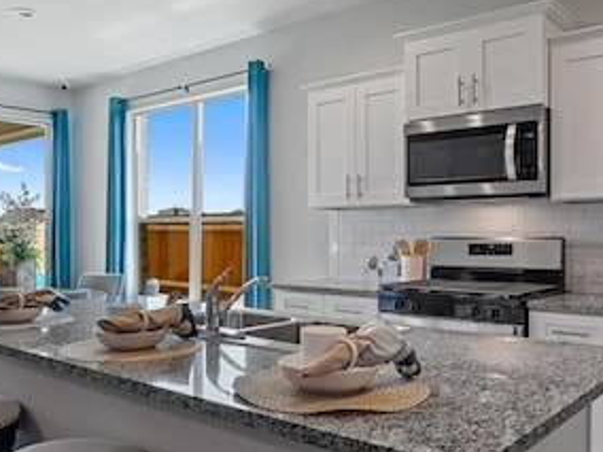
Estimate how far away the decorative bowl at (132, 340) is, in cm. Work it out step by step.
Edge pixels: (94, 334), (169, 333)
Real span ≈ 20.3 cm
Apparent span = sqrt((169 - 94)^2 + (334 - 333)^2) = 75 px
Focal length ≈ 670 px
Distance from the camera = focal length * real span / apparent span = 670 * 20.3 / 75 = 181.3 cm
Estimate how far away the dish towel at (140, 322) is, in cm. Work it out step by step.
Edge pixels: (96, 322), (196, 322)
Real span ≈ 28.5 cm
Apparent span = 196 - 96 = 100 px
Distance from the camera = focal length * real span / apparent span = 670 * 28.5 / 100 = 190.9 cm
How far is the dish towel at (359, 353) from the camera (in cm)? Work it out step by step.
Edge pixels: (297, 367), (420, 368)
Real span ≈ 25.3 cm
Apparent span = sqrt((420 - 297)^2 + (368 - 367)^2) = 123 px
Distance from the camera = focal length * real span / apparent span = 670 * 25.3 / 123 = 137.8 cm
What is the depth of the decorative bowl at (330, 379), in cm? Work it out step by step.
Edge pixels: (277, 363), (377, 379)
Real span ≈ 19.4 cm
Apparent span = sqrt((377 - 277)^2 + (379 - 363)^2) = 101 px
Distance from the camera = focal length * real span / apparent span = 670 * 19.4 / 101 = 128.7 cm
